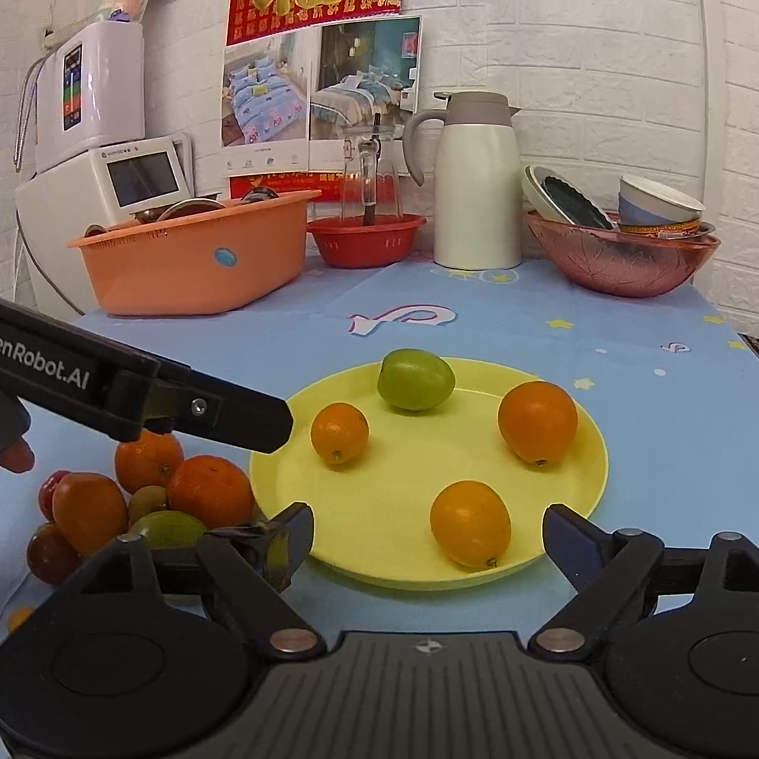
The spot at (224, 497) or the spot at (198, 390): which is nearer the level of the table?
The spot at (224, 497).

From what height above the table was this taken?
15.1 cm.

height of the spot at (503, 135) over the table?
18.9 cm.

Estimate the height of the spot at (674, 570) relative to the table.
8.0 cm.

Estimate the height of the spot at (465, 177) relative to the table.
12.7 cm.

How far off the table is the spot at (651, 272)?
4.2 cm.

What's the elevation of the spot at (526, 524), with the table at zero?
0.0 cm.

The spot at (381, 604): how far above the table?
0.0 cm.

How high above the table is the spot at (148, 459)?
2.8 cm.

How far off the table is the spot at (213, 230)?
10.0 cm.

